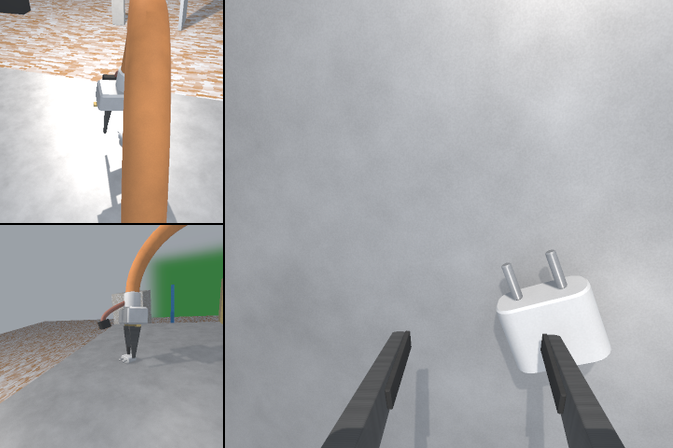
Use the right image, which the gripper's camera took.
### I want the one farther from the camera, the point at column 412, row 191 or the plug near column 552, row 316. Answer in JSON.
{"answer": "point at column 412, row 191"}

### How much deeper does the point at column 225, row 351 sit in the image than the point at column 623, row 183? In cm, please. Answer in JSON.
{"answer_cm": 8.4}

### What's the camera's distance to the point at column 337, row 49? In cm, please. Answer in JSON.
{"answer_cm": 12.4}

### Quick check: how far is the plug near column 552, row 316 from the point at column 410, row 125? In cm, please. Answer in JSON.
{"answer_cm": 10.0}

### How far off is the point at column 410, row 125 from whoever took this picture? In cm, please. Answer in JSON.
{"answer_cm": 12.2}

